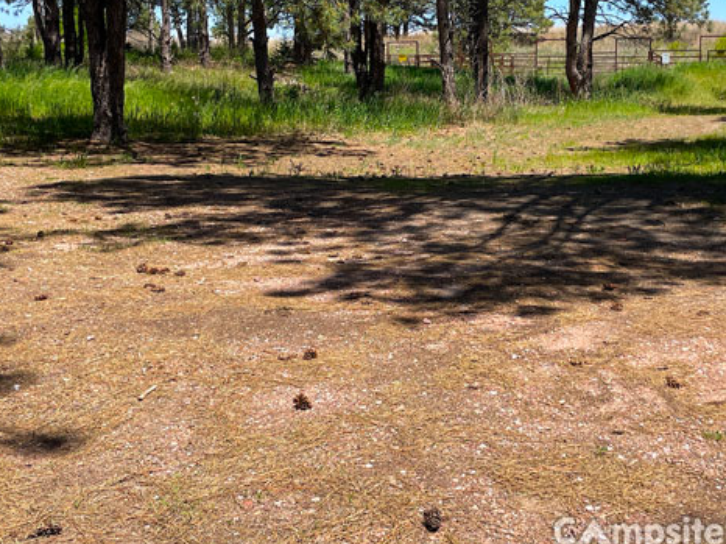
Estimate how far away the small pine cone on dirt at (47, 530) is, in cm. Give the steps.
Edge pixels: (29, 534), (62, 531)
Physical span ≈ 9.8 cm
Span in the image = sqrt((62 - 29)^2 + (534 - 531)^2) = 33 px
Focal length ≈ 780 px
Distance = focal length * physical span / span in the image = 780 * 9.8 / 33 = 231.6 cm
